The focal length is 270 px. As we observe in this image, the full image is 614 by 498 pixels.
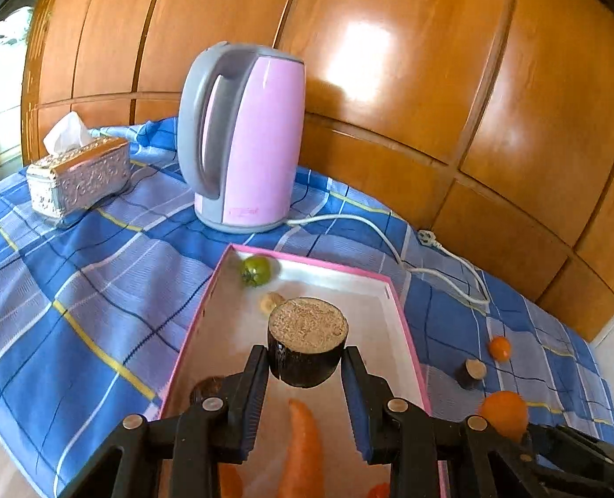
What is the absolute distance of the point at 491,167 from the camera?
0.41 meters

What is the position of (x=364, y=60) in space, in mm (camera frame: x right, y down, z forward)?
(103, -346, 395)

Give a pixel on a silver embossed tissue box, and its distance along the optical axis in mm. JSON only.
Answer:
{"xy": [80, 180], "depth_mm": 283}

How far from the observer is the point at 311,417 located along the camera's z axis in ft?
0.53

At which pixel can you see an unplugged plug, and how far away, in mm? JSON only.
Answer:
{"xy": [428, 236], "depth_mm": 503}

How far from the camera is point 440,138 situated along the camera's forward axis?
1.396ft

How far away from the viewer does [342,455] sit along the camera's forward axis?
150mm

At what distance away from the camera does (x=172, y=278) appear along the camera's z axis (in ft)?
0.83

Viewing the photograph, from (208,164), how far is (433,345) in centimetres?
34.0

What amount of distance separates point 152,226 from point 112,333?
0.18m

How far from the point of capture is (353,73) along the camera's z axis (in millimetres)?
412

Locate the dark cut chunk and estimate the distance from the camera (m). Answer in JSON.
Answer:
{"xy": [307, 347], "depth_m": 0.100}

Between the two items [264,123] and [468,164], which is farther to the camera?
[468,164]

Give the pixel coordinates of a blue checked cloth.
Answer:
(64, 292)

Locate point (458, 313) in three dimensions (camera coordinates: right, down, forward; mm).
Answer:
(217, 87, 334)

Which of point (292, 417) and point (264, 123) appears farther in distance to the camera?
point (264, 123)

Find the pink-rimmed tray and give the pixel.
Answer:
(407, 323)

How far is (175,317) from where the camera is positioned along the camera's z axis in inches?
8.50

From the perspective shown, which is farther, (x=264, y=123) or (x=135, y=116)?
(x=135, y=116)

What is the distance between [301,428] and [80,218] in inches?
16.28

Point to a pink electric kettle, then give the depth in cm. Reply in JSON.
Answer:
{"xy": [247, 139], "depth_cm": 28.8}

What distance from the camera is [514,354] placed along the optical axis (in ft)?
1.00

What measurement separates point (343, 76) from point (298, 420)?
1.687 feet
